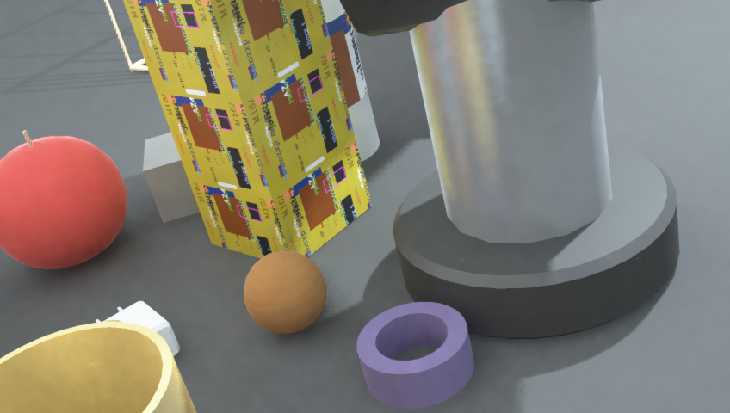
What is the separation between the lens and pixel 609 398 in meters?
0.347

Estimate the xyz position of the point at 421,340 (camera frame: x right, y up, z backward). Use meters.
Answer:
(0.026, -0.061, -0.399)

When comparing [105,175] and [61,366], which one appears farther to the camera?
[105,175]

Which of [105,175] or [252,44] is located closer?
[252,44]

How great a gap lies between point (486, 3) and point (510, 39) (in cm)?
1.8

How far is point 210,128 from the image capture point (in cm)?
46.4

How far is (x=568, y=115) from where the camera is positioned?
0.366 m

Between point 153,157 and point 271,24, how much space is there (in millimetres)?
165

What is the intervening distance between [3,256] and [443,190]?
323 millimetres

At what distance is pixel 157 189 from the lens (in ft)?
1.829

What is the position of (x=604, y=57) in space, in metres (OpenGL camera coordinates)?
(0.177, 0.110, -0.643)

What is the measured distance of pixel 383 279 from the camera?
455 mm

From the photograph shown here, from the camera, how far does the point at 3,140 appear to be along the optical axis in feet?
2.564

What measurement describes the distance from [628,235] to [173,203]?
0.302m

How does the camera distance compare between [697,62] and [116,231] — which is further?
[697,62]

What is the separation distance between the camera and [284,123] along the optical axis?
45.9 cm

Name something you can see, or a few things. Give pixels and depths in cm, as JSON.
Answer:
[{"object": "ball", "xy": [285, 292], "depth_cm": 40.8}]

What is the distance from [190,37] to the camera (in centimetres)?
43.4
